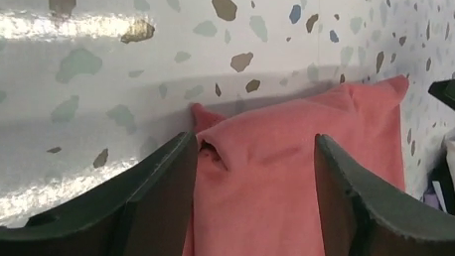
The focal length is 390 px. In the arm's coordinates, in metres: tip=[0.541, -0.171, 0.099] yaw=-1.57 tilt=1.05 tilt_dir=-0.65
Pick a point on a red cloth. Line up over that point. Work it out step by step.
Red cloth: at (254, 248)
Spot straight below the gripper: (139, 111)
Error right in the image ≈ 0.061 m
Error up in the image ≈ -0.091 m
Image right, in the arm's axes = (cos(yaw), sin(yaw)) = (cos(-1.57), sin(-1.57)) = (0.001, -1.000)
Image up, in the arm's axes = (-sin(yaw), cos(yaw)) = (1.000, 0.001)
Move = error right × image right + error up × image up = 0.061 × (0.001, -1.000) + (-0.091) × (1.000, 0.001) = (-0.091, -0.061) m
New position = tip + move = (0.541, -0.171) + (-0.091, -0.061) = (0.450, -0.232) m
Distance to move = √((-0.091)² + (-0.061)²) = 0.110 m
Lined up already (within 0.02 m)? 0.110 ≥ 0.02, so no
